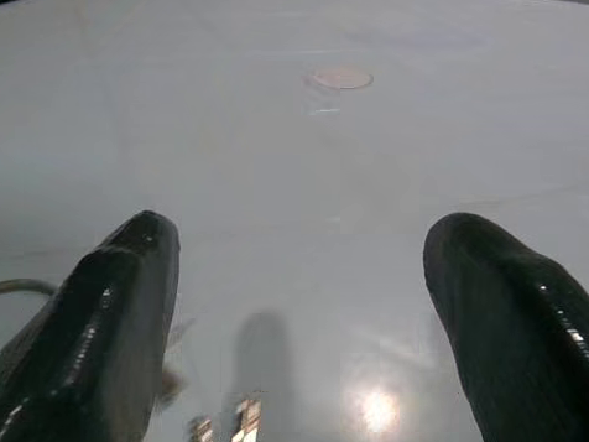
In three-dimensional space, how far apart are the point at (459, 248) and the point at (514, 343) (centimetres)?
2.2 centimeters.
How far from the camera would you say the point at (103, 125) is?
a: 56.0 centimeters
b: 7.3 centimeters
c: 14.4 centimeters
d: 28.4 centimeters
d
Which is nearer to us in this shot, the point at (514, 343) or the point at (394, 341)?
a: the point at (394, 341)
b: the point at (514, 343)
b
